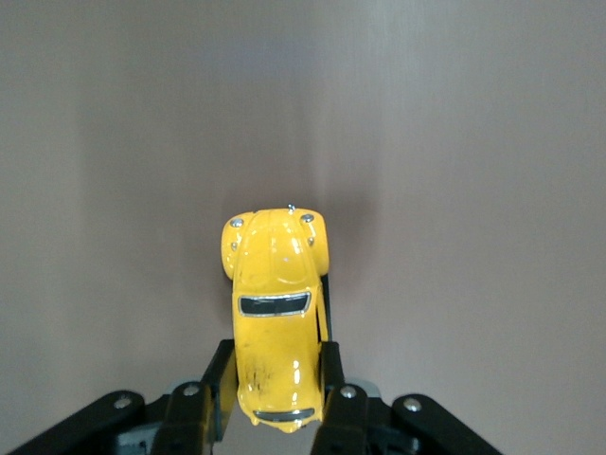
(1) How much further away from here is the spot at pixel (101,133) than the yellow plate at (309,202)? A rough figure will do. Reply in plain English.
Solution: I can't tell, because I don't see any yellow plate.
(2) the spot at pixel (297,114) vs the yellow beetle car, which is further away
Reply in plain English.
Solution: The spot at pixel (297,114) is further.
